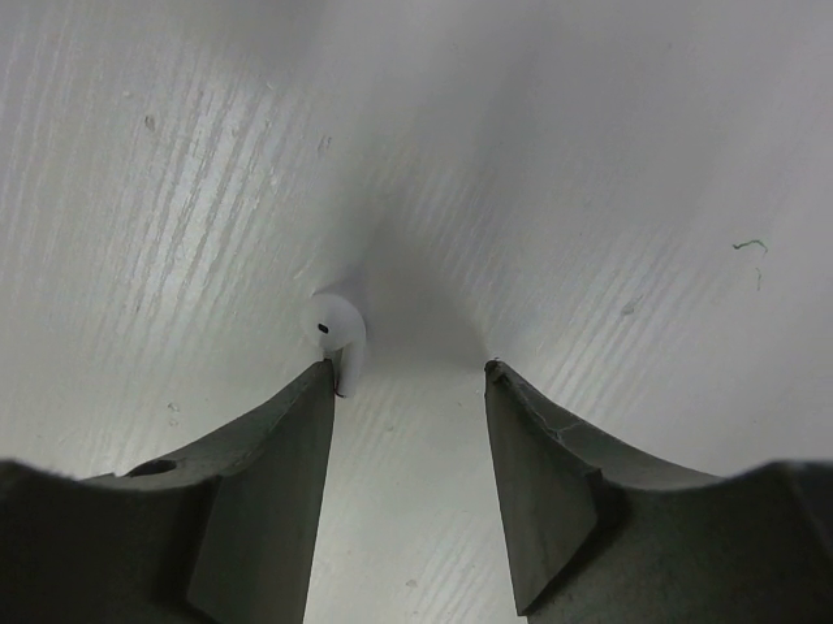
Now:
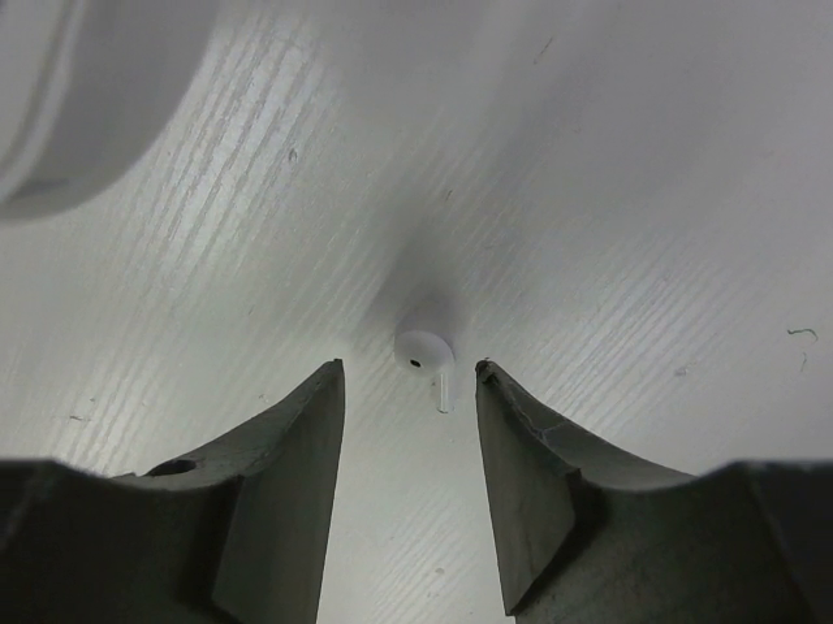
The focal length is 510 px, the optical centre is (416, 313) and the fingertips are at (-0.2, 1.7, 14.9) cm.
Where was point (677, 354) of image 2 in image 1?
[619, 289]
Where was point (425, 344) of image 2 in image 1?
[334, 308]
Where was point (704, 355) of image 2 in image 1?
[649, 287]
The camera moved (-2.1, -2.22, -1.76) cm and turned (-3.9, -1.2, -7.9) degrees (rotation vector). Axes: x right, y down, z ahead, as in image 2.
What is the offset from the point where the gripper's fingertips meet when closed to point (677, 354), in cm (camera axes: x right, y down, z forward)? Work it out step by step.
In image 1: (619, 289)
Lens distortion: small
With the camera's turn undone = (619, 289) rotated by (3.9, 1.2, 7.9) degrees = (636, 283)
Shift in y = 283 - 354 = -71 px
Pixels from centre = 283 - 313 = -30 px
Depth = (focal length * move down - pixels from centre * move ahead) / shift = (510 * (-2.22) - (-30) * (-1.76)) / (-71) = (-1132.2 - 52.8) / (-71) = -1185 / (-71) = 16.7 cm
Right of the camera = (x - centre x) * depth / focal length = (677 - 416) * 16.7 / 510 = 8.5 cm
Down from the camera = (y - centre y) * depth / focal length = (354 - 313) * 16.7 / 510 = 1.3 cm
Offset = (right, down, depth) - fingertips = (8.5, 1.3, 16.7) - (-0.2, 1.7, 14.9) = (8.7, -0.4, 1.8) cm
Between the fingers? no
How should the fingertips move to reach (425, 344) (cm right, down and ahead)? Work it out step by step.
In image 1: (334, 308)
Lens distortion: small
With the camera's turn undone = (334, 308) rotated by (3.9, 1.2, 7.9) degrees = (348, 263)
Shift in y = 263 - 344 = -81 px
Pixels from centre = 263 - 313 = -50 px
Depth = (focal length * move down - pixels from centre * move ahead) / shift = (510 * (-2.22) - (-50) * (-1.76)) / (-81) = (-1132.2 - 88) / (-81) = -1220.2 / (-81) = 15.1 cm
Right of the camera = (x - centre x) * depth / focal length = (425 - 416) * 15.1 / 510 = 0.3 cm
Down from the camera = (y - centre y) * depth / focal length = (344 - 313) * 15.1 / 510 = 0.9 cm
Offset = (right, down, depth) - fingertips = (0.3, 0.9, 15.1) - (-0.2, 1.7, 14.9) = (0.5, -0.8, 0.2) cm
Between the fingers? maybe
